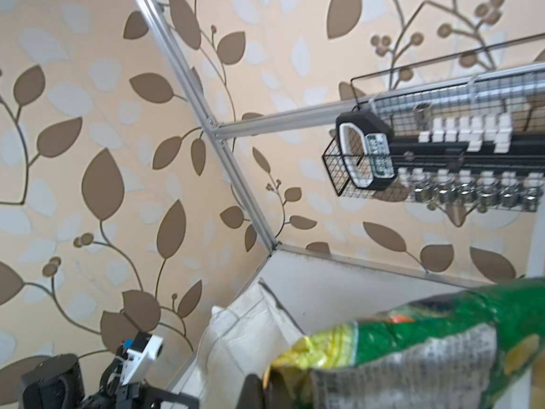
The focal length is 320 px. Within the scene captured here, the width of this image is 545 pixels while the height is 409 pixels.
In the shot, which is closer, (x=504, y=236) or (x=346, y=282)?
(x=504, y=236)

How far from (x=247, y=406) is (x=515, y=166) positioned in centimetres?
41.9

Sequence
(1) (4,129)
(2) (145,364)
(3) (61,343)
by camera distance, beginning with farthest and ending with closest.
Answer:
(3) (61,343) → (1) (4,129) → (2) (145,364)

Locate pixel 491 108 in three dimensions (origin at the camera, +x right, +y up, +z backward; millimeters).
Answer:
(320, 132, -475)

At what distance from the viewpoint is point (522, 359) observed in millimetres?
104

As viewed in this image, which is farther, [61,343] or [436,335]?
[61,343]

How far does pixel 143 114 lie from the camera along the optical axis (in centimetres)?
79.9

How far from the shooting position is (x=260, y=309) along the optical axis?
20.87 inches

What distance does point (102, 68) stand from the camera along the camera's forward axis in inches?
28.56

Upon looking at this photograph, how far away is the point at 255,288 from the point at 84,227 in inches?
17.83

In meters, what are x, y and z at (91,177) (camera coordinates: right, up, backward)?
(-0.417, 0.058, -0.719)

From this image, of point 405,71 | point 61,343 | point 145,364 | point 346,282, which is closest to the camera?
point 145,364

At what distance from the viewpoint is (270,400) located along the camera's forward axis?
0.078 meters

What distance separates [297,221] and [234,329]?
0.495 metres

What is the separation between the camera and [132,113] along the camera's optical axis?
779 millimetres

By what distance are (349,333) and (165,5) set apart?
2.881 feet

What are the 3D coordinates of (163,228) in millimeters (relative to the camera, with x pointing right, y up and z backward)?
(-296, -61, -855)

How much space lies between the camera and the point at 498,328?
0.101 meters

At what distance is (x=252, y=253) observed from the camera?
110.1cm

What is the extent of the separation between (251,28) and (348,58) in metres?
0.221

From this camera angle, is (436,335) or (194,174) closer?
(436,335)

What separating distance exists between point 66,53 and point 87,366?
66.5cm

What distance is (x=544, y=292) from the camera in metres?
0.112
